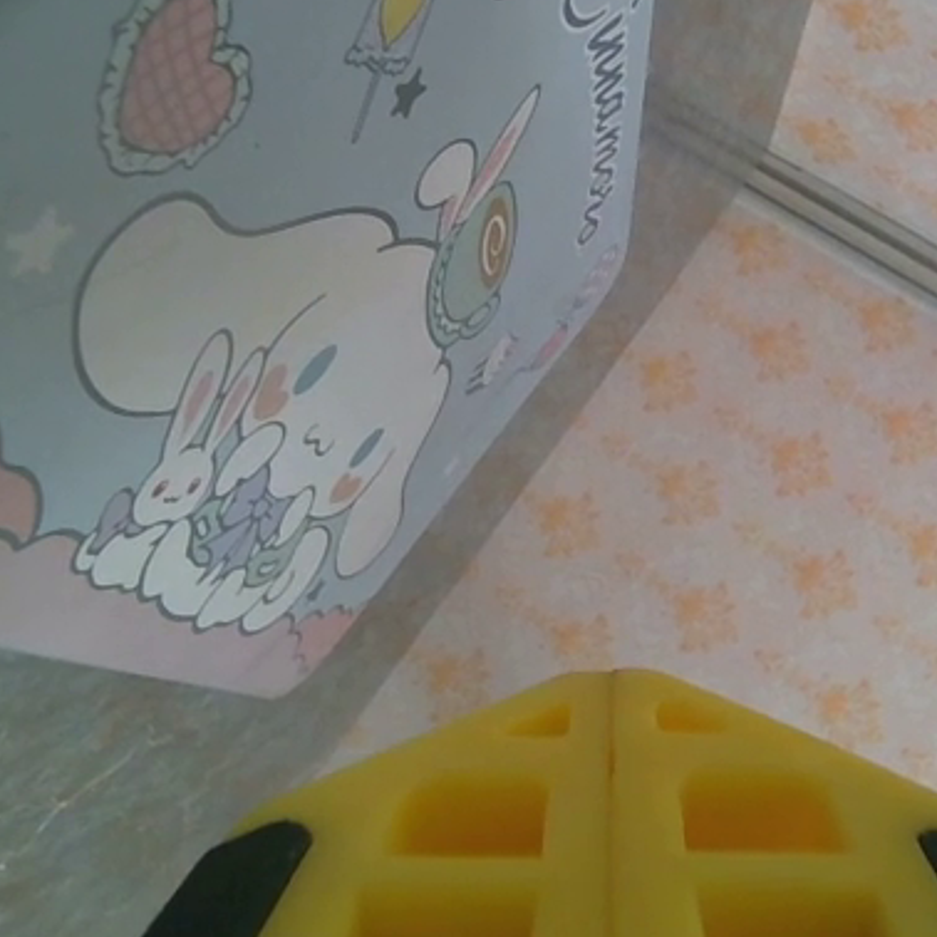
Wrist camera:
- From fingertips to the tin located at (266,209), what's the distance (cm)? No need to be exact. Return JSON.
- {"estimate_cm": 6}
